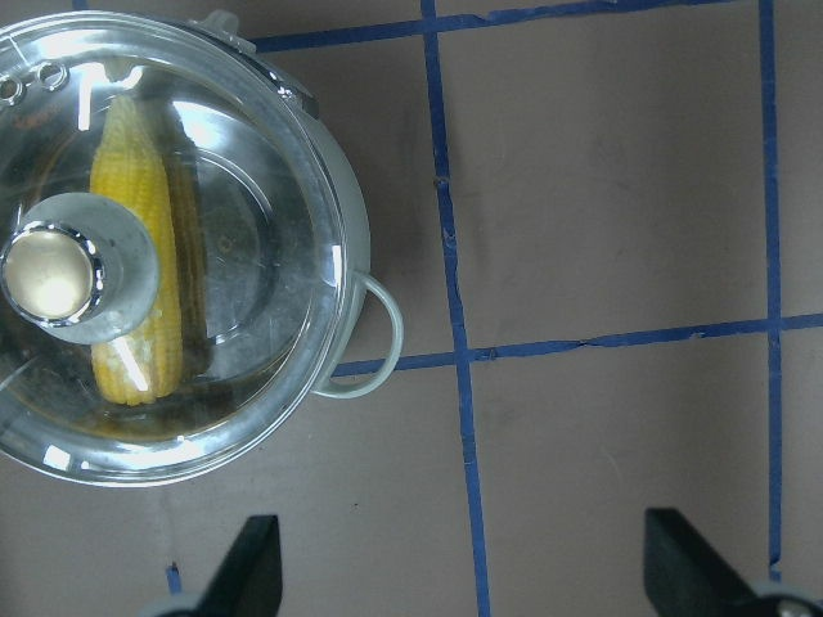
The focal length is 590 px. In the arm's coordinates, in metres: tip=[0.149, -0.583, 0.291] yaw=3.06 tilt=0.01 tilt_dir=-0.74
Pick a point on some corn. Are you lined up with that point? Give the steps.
Corn: at (157, 334)
Spot straight below the gripper: (434, 352)
Error right in the picture: about -0.158 m
Error up in the picture: about 0.031 m
Picture right, in the arm's axes = (cos(yaw), sin(yaw)) = (cos(3.06), sin(3.06)) = (-0.997, 0.082)
Picture up, in the arm's axes = (-sin(yaw), cos(yaw)) = (-0.082, -0.997)
Move = error right * picture right + error up * picture up = -0.158 * (-0.997, 0.082) + 0.031 * (-0.082, -0.997) = (0.155, -0.044) m
Target = tip + move = (0.149, -0.583) + (0.155, -0.044) = (0.304, -0.627) m
Length of the move = sqrt(0.155^2 + (-0.044)^2) = 0.161 m
Lined up (within 0.02 m)? 0.161 >= 0.02, so no
